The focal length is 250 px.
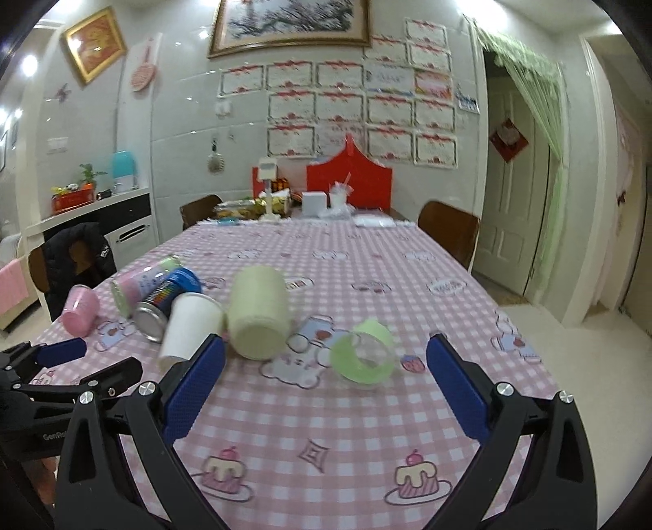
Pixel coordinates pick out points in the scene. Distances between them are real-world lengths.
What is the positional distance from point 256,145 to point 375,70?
0.809 m

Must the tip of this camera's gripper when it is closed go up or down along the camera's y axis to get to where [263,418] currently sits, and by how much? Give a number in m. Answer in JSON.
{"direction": "down", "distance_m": 0.103}

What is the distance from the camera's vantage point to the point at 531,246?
5.310ft

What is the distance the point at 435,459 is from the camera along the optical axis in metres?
0.150

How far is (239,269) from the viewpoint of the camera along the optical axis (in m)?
0.508

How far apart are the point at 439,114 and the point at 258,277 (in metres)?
1.425

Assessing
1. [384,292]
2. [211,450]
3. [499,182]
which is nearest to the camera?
[211,450]

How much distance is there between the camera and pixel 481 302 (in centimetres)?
37.9

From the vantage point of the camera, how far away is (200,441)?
16.2cm

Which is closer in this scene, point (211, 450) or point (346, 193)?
point (211, 450)

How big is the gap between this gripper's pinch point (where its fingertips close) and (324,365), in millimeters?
157

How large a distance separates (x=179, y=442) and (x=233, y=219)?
0.807 m

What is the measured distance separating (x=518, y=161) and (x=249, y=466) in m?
2.450

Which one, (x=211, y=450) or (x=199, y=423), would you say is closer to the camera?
(x=211, y=450)

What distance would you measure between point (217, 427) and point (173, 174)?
1602 mm

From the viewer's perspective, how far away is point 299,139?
1.246m

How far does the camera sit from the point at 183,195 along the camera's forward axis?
1371mm

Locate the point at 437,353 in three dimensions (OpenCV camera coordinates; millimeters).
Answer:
(50, 38, 99)

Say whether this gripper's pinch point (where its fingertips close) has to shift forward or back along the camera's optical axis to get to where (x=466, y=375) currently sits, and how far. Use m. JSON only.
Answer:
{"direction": "back", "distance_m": 0.053}

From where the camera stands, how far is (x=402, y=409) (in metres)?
0.205

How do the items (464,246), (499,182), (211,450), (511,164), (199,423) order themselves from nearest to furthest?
(211,450)
(199,423)
(464,246)
(511,164)
(499,182)

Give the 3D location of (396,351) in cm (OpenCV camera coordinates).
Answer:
(8.8, 10.4, 28.7)

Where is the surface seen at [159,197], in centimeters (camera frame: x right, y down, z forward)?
(-110.2, -45.7, 137.2)

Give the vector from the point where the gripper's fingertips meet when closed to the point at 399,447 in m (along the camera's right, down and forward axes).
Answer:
(0.063, 0.117, 0.038)

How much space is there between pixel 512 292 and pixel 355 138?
191.2 centimetres

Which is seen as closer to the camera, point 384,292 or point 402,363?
point 402,363

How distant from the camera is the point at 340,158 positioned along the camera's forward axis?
3.583ft
